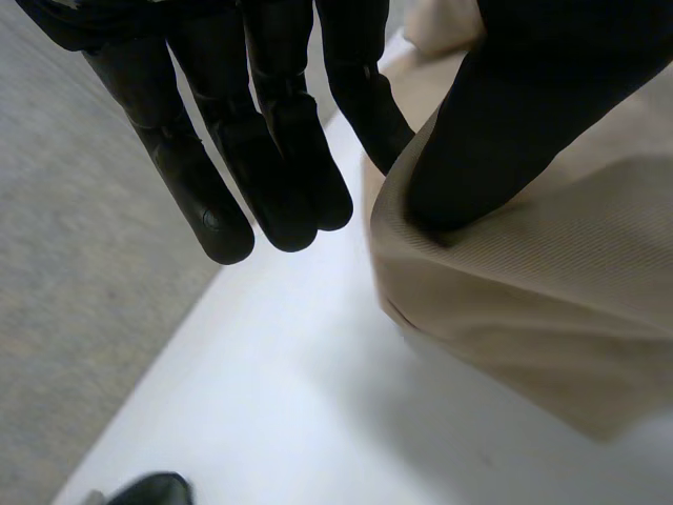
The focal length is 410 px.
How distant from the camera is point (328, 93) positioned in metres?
0.701

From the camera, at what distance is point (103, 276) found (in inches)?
21.33

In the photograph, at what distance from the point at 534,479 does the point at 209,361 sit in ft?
1.133

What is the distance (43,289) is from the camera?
509mm

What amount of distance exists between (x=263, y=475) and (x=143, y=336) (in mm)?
396

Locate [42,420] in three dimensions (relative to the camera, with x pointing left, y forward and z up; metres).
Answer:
(0.370, 0.513, -0.206)

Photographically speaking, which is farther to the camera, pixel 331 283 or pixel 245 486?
pixel 331 283

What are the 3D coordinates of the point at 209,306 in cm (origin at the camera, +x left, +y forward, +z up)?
(16.9, 54.7, -6.7)

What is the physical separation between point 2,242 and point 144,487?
1.281 feet

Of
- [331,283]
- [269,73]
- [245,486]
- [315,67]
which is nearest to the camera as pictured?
[269,73]

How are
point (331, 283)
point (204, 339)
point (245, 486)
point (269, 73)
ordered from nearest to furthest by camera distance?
point (269, 73), point (245, 486), point (331, 283), point (204, 339)

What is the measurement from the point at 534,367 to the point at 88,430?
58.4 centimetres

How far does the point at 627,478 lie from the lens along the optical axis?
122 mm

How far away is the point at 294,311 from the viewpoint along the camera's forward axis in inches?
13.67

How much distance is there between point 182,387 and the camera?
0.432 meters

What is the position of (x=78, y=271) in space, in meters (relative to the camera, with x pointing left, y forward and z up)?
(0.333, 0.527, -0.020)

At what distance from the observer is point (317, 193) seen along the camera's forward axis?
137mm

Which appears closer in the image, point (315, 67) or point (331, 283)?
point (331, 283)

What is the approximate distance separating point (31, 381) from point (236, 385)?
0.342 metres

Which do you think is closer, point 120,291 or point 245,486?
point 245,486

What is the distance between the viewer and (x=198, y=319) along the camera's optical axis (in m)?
0.545

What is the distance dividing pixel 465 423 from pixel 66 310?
0.532 metres

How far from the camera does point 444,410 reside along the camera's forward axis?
0.181 meters
